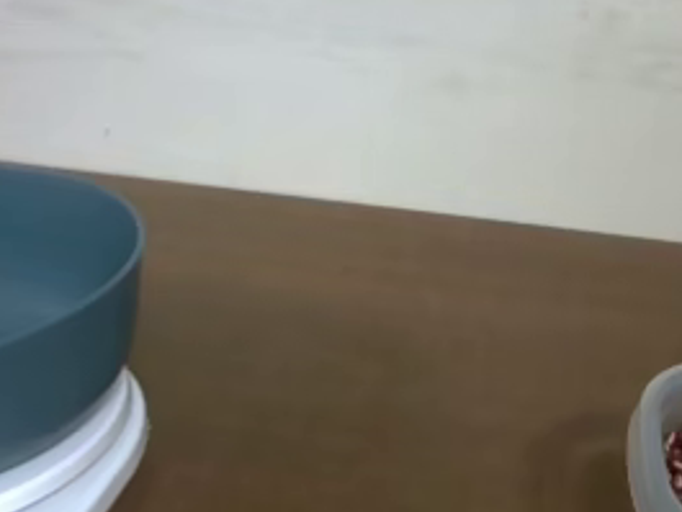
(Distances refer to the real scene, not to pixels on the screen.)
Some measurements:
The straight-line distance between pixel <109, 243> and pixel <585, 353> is 9.9 in.
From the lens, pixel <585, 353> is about 17.9 in away.
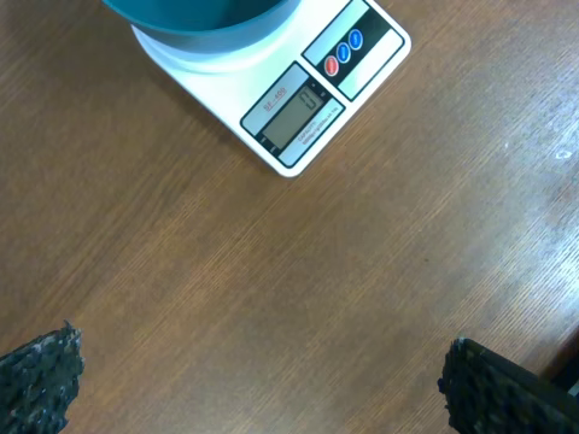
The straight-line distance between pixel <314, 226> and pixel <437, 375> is 6.1 in.
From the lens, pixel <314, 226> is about 12.8 in away.
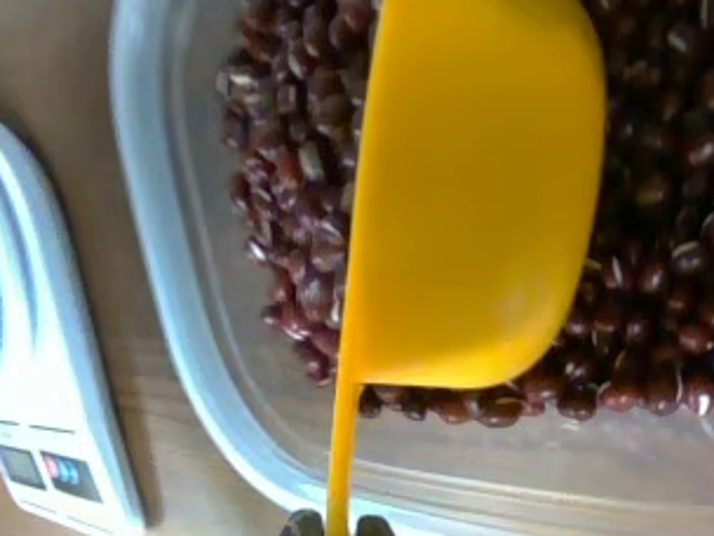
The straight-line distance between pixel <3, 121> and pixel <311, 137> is 12.0 in.
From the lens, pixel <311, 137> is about 5.8 in away.
